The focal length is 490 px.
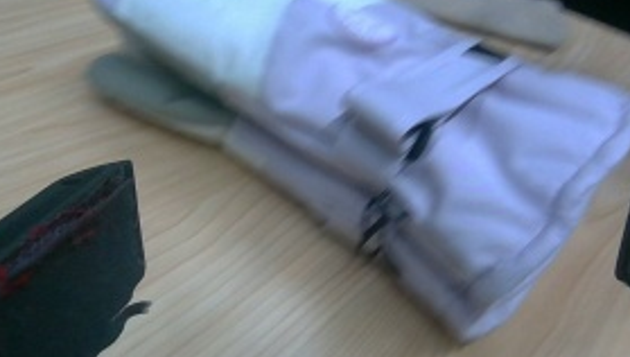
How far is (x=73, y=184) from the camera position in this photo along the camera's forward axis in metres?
0.08

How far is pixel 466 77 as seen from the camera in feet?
0.59

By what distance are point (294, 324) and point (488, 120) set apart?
0.10m

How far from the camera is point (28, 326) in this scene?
0.06 m

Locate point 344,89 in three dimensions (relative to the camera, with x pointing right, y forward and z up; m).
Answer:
(0.011, 0.184, 0.034)

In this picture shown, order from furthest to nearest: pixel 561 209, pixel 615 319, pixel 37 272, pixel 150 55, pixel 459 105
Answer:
pixel 150 55, pixel 615 319, pixel 459 105, pixel 561 209, pixel 37 272

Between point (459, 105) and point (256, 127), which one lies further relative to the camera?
point (256, 127)

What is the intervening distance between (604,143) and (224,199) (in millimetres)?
154

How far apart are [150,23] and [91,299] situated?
174 mm

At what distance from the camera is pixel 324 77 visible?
187 mm

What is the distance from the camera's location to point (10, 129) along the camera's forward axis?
0.816ft

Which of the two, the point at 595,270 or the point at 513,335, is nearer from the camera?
the point at 513,335

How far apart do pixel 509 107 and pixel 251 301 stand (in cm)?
12.0

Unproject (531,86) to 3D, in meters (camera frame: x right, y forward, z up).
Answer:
(0.082, 0.181, 0.035)

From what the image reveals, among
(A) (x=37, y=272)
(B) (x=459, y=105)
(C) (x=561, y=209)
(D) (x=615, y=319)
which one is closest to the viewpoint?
(A) (x=37, y=272)

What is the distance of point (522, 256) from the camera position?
14.4cm

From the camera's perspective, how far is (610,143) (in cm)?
15.8

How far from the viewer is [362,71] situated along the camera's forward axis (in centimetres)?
18.8

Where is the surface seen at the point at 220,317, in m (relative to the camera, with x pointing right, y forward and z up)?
(-0.035, 0.183, -0.051)

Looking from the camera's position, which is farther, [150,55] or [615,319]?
[150,55]

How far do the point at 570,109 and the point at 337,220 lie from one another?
3.85 inches

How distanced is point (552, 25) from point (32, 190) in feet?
1.24

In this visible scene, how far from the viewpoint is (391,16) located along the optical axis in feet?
0.70
